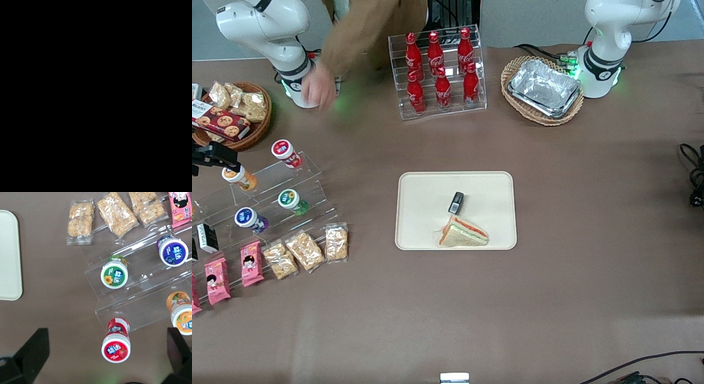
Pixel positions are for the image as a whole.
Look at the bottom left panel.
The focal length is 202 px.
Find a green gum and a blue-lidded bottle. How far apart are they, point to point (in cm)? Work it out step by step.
Green gum: pixel (114, 273), depth ~ 40.4 cm
Blue-lidded bottle: pixel (172, 251), depth ~ 39.2 cm
Gap across the image ~ 12.2 cm
Depth gap = 40.4 - 39.2 = 1.2 cm
Total distance = sqrt(gap across the image**2 + depth gap**2) = sqrt(12.2**2 + 1.2**2) = 12.3 cm
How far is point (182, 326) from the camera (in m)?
0.36
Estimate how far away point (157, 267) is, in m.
0.57
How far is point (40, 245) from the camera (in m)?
0.57
